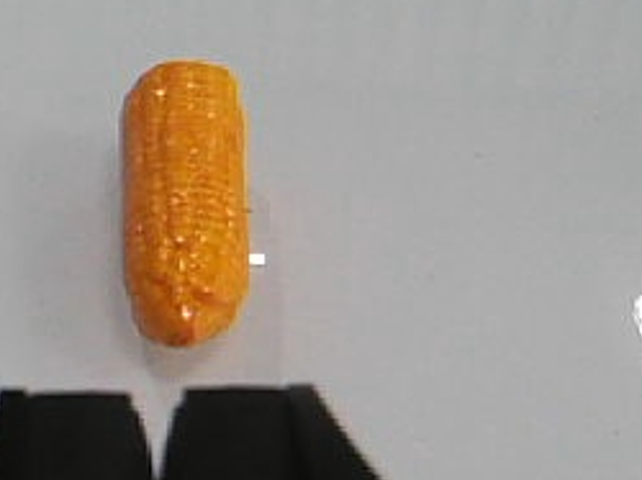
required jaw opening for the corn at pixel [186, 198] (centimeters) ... 4.0
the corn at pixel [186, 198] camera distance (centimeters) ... 38.9
